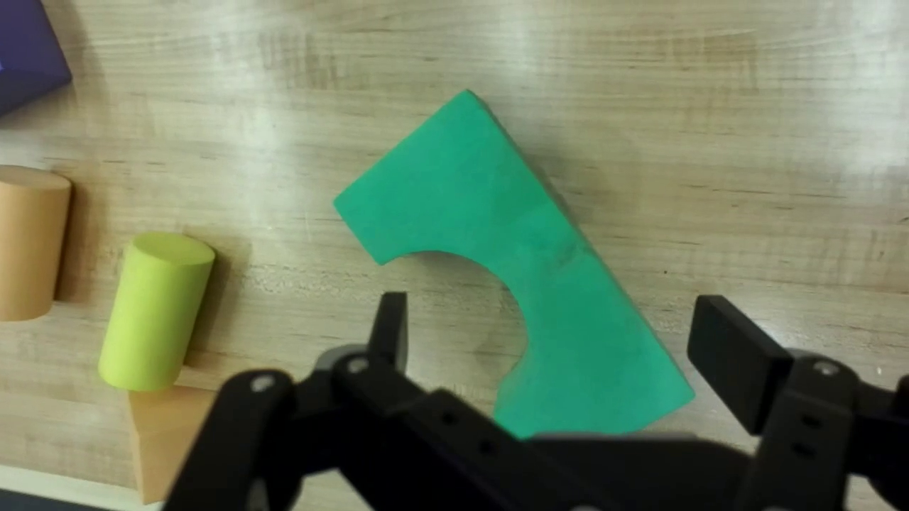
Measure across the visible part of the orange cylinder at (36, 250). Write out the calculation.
Actual span ≈ 8.3 cm
Opposite edges: (36, 169), (36, 317)
Apparent span = 317 - 169 = 148 px
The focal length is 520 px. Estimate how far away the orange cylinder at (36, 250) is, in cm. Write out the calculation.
Distance = focal length × actual span / apparent span = 520 × 8.3 / 148 = 29.2 cm
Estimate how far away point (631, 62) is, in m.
0.23
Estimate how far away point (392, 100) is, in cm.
25.2
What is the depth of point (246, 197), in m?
0.28
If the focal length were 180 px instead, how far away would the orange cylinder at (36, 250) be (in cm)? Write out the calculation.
Distance = focal length × actual span / apparent span = 180 × 8.3 / 148 = 10.1 cm
